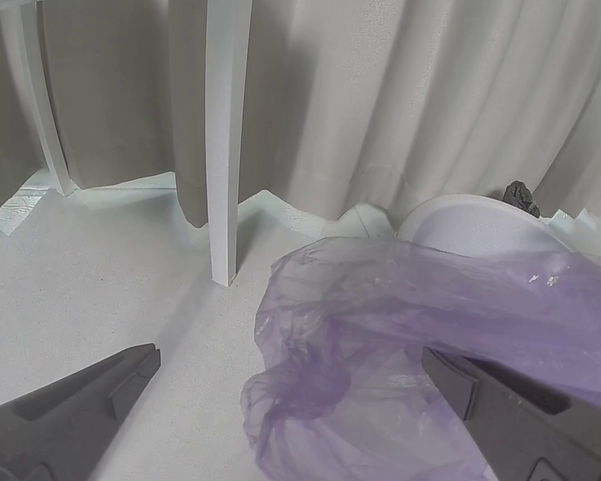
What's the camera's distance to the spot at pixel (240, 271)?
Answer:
43.3 cm
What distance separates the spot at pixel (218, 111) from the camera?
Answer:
22.5 cm
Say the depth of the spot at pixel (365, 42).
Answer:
29.8 cm
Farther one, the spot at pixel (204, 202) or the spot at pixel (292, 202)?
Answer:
the spot at pixel (292, 202)
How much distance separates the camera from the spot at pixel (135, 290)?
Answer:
37.1 cm
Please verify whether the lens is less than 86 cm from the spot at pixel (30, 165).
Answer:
yes
